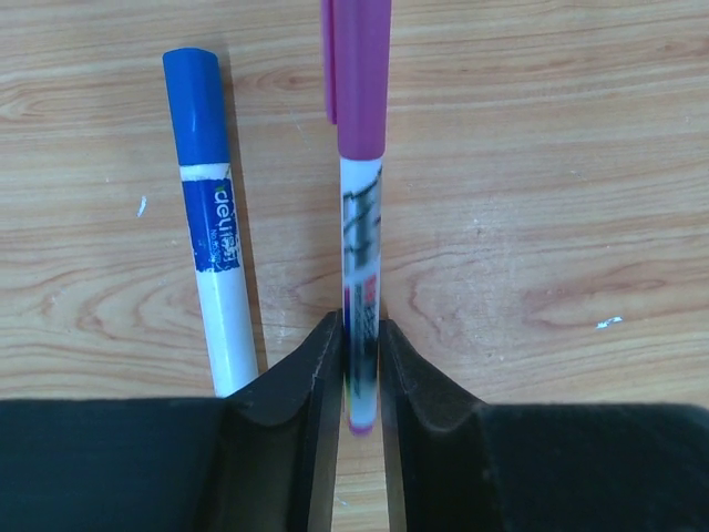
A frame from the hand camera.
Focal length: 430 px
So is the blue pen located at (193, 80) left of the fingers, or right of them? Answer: left
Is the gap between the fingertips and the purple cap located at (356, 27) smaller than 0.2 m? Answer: yes
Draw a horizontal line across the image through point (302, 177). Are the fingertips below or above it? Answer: below
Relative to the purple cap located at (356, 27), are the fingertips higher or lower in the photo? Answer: lower
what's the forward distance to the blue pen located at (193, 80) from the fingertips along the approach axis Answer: 34 mm
